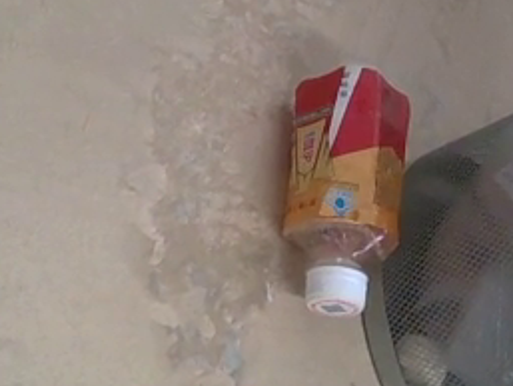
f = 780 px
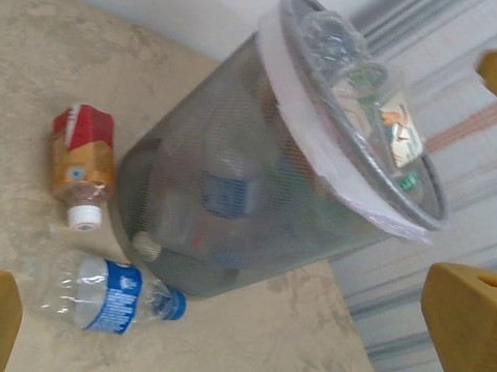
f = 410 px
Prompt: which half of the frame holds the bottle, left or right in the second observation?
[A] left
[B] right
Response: [A]

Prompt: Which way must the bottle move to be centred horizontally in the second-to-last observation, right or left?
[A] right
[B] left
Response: [B]

